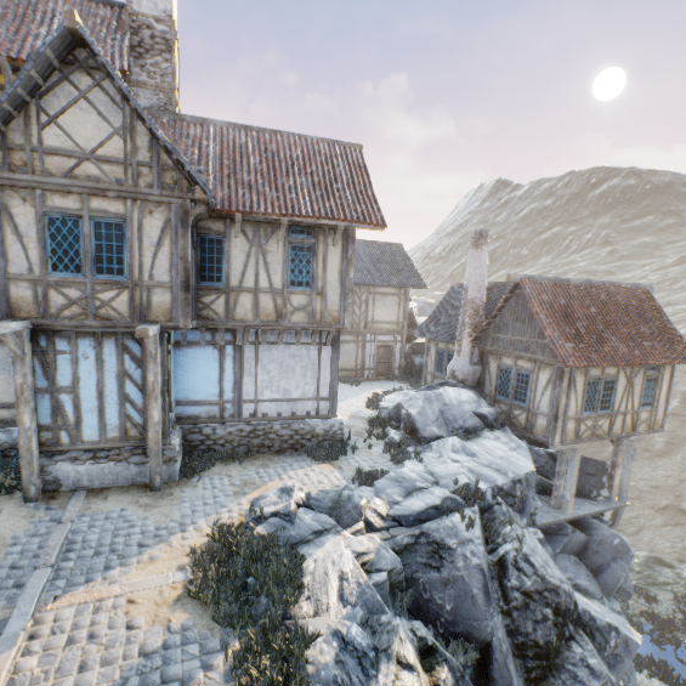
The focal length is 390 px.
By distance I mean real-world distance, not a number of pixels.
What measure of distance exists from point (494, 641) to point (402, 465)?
4.88 metres

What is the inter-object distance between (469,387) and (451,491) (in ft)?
26.8

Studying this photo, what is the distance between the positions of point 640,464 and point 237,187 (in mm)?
35080

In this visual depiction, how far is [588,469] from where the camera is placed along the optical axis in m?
17.1

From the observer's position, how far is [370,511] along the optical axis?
28.0 feet

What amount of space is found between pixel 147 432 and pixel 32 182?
6.00 meters

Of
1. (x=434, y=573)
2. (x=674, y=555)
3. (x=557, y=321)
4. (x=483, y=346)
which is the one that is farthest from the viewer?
(x=674, y=555)

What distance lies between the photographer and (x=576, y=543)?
15.3 m

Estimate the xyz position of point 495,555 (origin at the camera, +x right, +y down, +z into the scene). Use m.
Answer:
(3.44, 4.80, 8.67)

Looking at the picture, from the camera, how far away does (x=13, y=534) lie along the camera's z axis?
731 centimetres

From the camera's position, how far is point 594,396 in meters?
14.4

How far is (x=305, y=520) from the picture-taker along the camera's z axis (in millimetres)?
7831

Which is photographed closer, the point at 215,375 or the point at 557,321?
the point at 215,375

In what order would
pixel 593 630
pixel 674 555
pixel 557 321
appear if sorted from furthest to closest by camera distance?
1. pixel 674 555
2. pixel 557 321
3. pixel 593 630

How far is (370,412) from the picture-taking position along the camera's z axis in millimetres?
17190

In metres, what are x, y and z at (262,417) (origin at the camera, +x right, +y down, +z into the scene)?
(-2.52, 2.32, 11.97)

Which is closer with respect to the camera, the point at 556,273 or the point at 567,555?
the point at 567,555

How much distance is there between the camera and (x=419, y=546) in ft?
25.6

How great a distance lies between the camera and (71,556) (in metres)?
6.80

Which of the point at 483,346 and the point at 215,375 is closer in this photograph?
the point at 215,375

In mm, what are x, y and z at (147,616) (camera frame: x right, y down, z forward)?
(-2968, 4136, 5628)

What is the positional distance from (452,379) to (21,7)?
18.3 metres

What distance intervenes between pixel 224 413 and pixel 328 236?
6.14 metres
